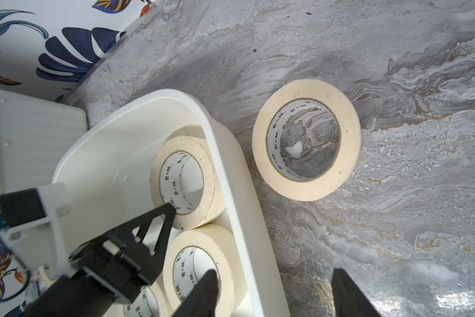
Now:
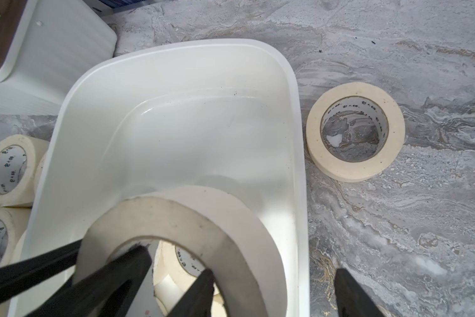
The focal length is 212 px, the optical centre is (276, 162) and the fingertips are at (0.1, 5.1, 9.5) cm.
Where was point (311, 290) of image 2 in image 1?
out of view
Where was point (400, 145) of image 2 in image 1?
[357, 144]
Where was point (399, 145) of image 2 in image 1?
[356, 145]
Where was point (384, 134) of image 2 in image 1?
[339, 133]
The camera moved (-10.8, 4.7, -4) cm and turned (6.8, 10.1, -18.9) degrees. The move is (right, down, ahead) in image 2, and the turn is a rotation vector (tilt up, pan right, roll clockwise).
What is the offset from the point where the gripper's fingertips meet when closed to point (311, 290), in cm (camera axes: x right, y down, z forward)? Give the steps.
In image 1: out of view, so can't triangulate
Depth by eye ~ 26.8 cm
Right of the camera ~ 4.3 cm
Down from the camera ~ 15.2 cm
Offset = (right, down, depth) - fingertips = (4.3, 15.2, 26.8) - (0.1, 5.1, 9.5) = (4.2, 10.1, 17.3) cm
Between the fingers? no
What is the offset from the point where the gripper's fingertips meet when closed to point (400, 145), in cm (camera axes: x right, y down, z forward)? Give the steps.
In image 1: (357, 144)
Lens distortion: small
Without the rotation = (357, 144) rotated by (-6.8, -10.1, 18.9) degrees = (315, 189)
Shift in x = 315 - 400 = -85 px
Pixels from centre = 315 - 276 = 39 px
Depth = (focal length * move right - pixels from centre * move ahead) / shift = (212 * (-10.8) - 39 * (-4)) / (-85) = (-2289.6 - (-156)) / (-85) = -2133.6 / (-85) = 25.1 cm
Right of the camera ~ 14.7 cm
Down from the camera ~ -1.8 cm
Offset = (right, down, depth) - fingertips = (14.7, -1.8, 25.1) - (0.1, 5.1, 9.5) = (14.6, -6.9, 15.6) cm
Between the fingers? no
